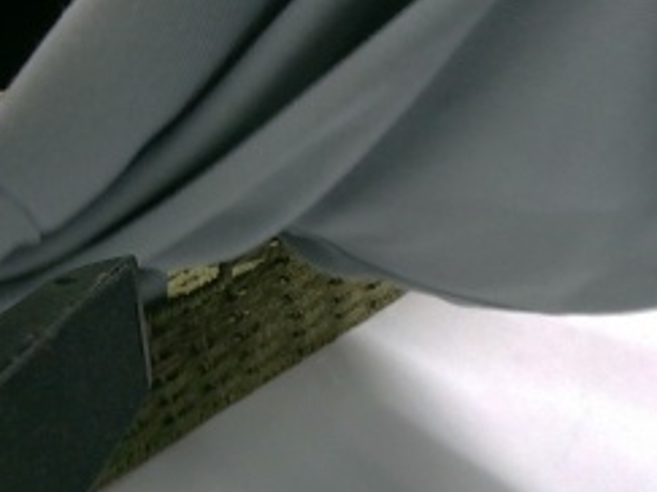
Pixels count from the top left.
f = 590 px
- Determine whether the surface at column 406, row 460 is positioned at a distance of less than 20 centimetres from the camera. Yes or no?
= no
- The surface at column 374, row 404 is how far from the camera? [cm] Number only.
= 29.3
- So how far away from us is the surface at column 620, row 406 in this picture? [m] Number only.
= 0.275
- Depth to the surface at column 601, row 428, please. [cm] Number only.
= 26.4
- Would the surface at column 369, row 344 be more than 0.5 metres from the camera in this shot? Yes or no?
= no
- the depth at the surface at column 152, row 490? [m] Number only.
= 0.262
